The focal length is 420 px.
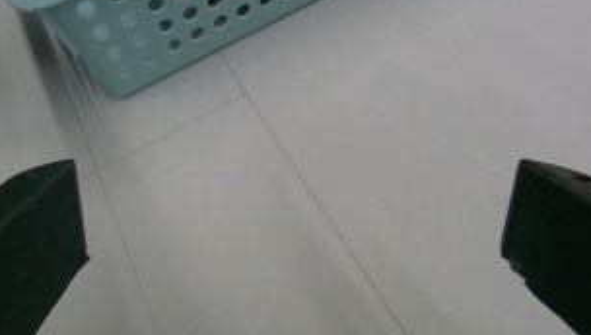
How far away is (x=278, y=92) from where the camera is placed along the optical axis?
235 millimetres

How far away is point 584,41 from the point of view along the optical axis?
23.9 cm

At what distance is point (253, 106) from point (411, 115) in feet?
0.274

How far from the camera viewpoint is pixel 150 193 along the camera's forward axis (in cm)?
21.3

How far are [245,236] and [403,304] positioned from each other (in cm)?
7.4

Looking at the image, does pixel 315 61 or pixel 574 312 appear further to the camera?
pixel 315 61

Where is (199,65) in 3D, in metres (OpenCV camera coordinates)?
(-0.058, -0.062, 0.248)

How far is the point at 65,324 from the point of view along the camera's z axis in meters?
0.186

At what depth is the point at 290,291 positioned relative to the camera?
0.620ft

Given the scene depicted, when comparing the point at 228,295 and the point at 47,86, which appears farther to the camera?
the point at 47,86

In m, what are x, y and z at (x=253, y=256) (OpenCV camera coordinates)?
(-0.020, 0.041, 0.197)

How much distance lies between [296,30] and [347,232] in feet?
0.419

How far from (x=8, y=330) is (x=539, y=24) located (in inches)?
10.95

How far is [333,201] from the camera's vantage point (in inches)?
8.14

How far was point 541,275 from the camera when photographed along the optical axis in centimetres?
8.7

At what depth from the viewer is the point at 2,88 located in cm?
24.9

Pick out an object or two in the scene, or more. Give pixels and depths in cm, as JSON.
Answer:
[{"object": "basket", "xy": [230, 2], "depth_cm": 22.3}]

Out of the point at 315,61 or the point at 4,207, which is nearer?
the point at 4,207
